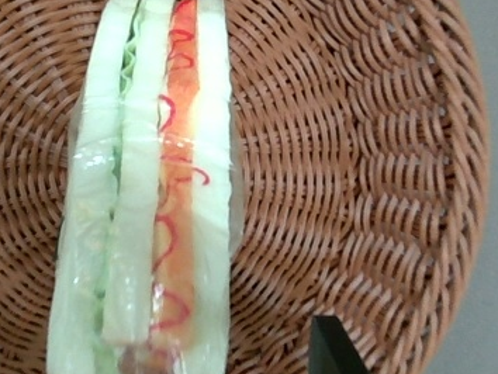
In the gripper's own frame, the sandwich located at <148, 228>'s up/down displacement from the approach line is 30 millimetres up.
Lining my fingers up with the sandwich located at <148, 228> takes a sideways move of 1 millimetre to the left.
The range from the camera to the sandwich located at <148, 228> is 158 millimetres.
